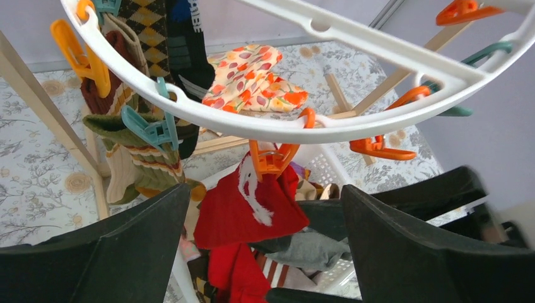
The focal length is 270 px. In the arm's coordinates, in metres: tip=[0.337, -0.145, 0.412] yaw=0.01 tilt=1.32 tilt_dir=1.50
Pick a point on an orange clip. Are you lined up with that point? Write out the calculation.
Orange clip: pixel (272, 161)
Where the gripper would land if lowered straight down: (198, 252)
Error right in the picture ≈ 0.009 m
Error up in the picture ≈ 0.023 m
Picture right, in the arm's axes = (cos(yaw), sin(yaw)) = (cos(0.01), sin(0.01)) = (1.000, 0.010)
Picture up, in the arm's axes = (-sin(yaw), cos(yaw)) = (-0.010, 1.000)
Move = error right × picture right + error up × picture up = 0.009 × (1.000, 0.010) + 0.023 × (-0.010, 1.000) = (0.009, 0.023) m
New position = tip + move = (0.337, -0.145) + (0.009, 0.023) = (0.346, -0.122) m
Distance to move = √(0.009² + 0.023²) = 0.025 m
Lined up (within 0.02 m)? 0.025 ≥ 0.02, so no
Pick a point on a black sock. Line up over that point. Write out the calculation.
Black sock: pixel (189, 44)
Where the gripper would land if lowered straight down: (198, 252)
Error right in the picture ≈ -0.062 m
Error up in the picture ≈ 0.249 m
Picture right, in the arm's axes = (cos(yaw), sin(yaw)) = (cos(0.01), sin(0.01)) = (1.000, 0.010)
Picture up, in the arm's axes = (-sin(yaw), cos(yaw)) = (-0.010, 1.000)
Move = error right × picture right + error up × picture up = -0.062 × (1.000, 0.010) + 0.249 × (-0.010, 1.000) = (-0.064, 0.248) m
New position = tip + move = (0.337, -0.145) + (-0.064, 0.248) = (0.273, 0.103) m
Distance to move = √((-0.064)² + 0.248²) = 0.256 m
Already lined up (within 0.02 m)? 0.256 ≥ 0.02, so no
